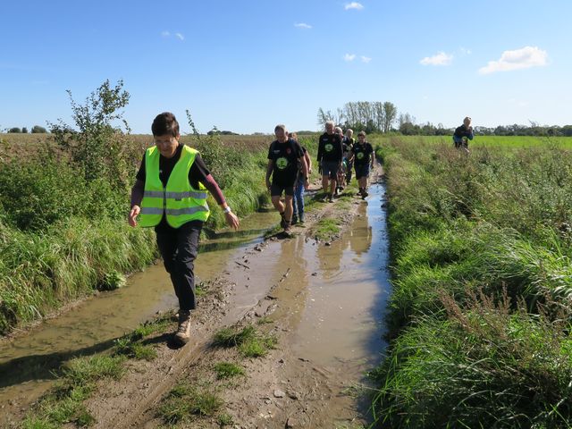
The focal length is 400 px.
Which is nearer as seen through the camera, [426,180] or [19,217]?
[19,217]

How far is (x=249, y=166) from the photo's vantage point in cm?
1419

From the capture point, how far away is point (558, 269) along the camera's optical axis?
3.47 metres

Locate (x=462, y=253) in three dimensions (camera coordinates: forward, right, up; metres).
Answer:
(5.11, 2.27, -0.50)

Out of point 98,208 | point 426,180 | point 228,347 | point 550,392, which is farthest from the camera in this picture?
point 426,180

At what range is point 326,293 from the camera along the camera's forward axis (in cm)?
538

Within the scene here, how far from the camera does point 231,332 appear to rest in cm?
409

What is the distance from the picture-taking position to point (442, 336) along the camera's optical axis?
119 inches

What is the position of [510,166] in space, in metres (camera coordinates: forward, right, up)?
(7.98, 4.51, 0.96)

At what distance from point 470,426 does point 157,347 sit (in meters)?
2.86

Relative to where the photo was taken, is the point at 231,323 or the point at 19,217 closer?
the point at 231,323

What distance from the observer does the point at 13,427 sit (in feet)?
9.32

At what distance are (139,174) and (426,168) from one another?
39.0 feet

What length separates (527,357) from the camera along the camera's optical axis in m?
2.22

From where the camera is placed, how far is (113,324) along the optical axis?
180 inches

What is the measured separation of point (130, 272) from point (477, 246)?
503 cm

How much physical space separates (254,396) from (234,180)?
898 centimetres

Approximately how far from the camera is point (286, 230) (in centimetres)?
826

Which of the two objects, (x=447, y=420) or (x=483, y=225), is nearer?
(x=447, y=420)

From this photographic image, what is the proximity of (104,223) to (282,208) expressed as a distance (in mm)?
3434

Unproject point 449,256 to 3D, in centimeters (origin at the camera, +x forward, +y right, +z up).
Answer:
(520, 213, -54)

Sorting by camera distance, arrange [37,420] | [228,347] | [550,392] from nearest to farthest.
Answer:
[550,392] → [37,420] → [228,347]

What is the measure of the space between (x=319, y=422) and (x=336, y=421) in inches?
4.9
